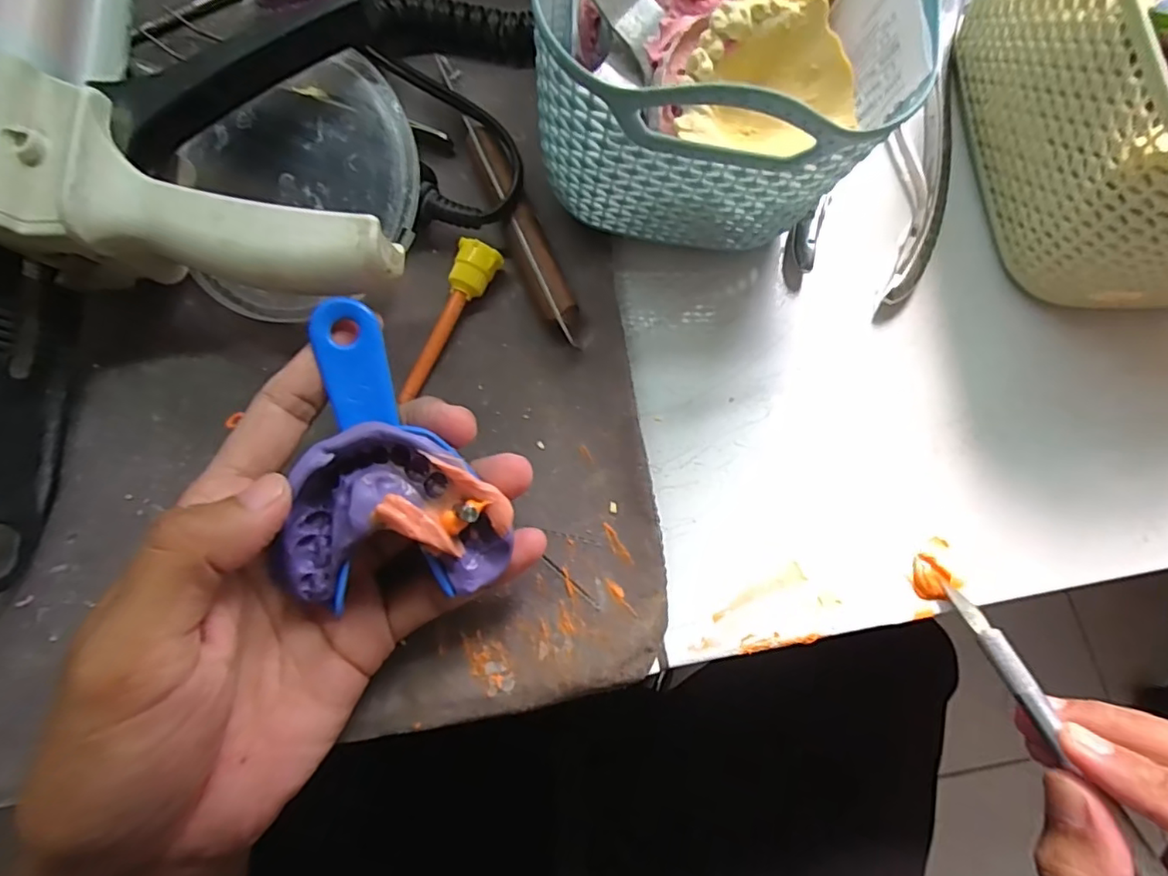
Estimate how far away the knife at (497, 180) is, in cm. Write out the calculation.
Opposite edges: (442, 55), (575, 348)
Actual size parallel to the image plane ≈ 13.0 cm
Apparent size = sqrt((575 - 442)^2 + (348 - 55)^2) = 322 px
Focal length ≈ 580 px
Distance = focal length * actual size / apparent size = 580 * 13.0 / 322 = 23.4 cm
